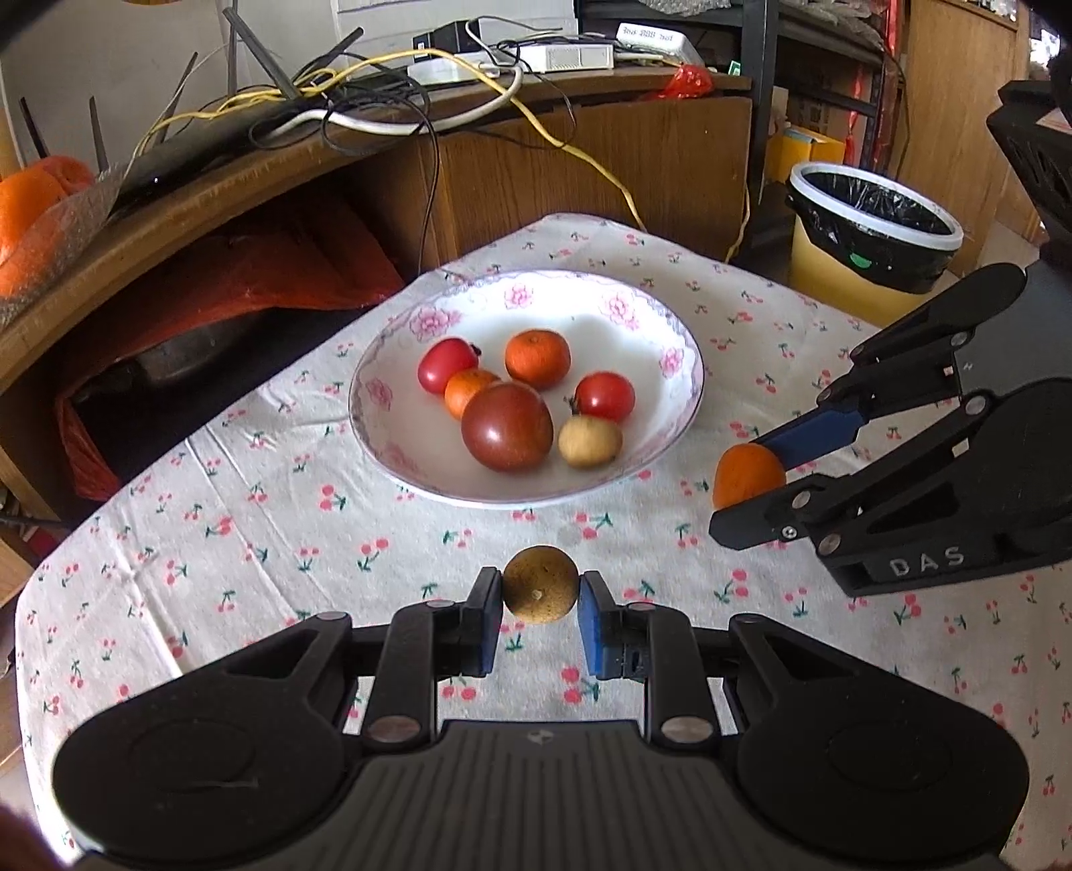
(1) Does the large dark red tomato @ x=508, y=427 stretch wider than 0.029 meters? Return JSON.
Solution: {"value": true}
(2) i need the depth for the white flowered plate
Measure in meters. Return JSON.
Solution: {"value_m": 0.289}
